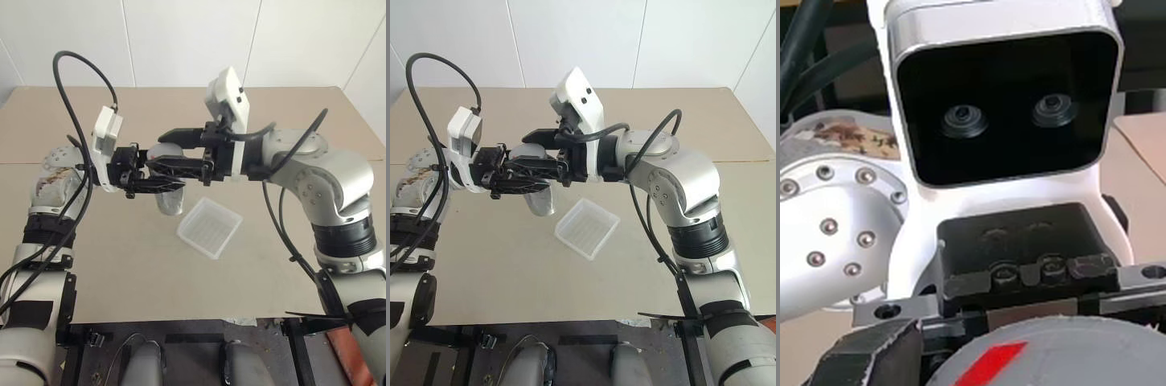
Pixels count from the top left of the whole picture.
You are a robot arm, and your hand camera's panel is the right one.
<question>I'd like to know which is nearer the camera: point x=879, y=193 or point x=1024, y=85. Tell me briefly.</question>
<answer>From the camera's viewpoint, the closer of point x=879, y=193 and point x=1024, y=85 is point x=1024, y=85.</answer>
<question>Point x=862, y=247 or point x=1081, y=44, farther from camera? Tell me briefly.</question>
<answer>Depth comparison of point x=862, y=247 and point x=1081, y=44: the farther is point x=862, y=247.</answer>
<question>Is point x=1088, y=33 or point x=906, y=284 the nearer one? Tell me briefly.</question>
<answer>The nearer to the camera, of point x=1088, y=33 and point x=906, y=284, is point x=1088, y=33.</answer>
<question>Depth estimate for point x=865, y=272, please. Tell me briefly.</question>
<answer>From the viewpoint of this photo, point x=865, y=272 is 8.2 inches away.</answer>
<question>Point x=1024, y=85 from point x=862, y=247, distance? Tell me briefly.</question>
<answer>The segment joining point x=1024, y=85 and point x=862, y=247 has a length of 3.8 inches.</answer>
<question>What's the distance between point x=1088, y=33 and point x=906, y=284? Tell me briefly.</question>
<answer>The estimated distance from point x=906, y=284 to point x=1088, y=33 is 3.3 inches.</answer>
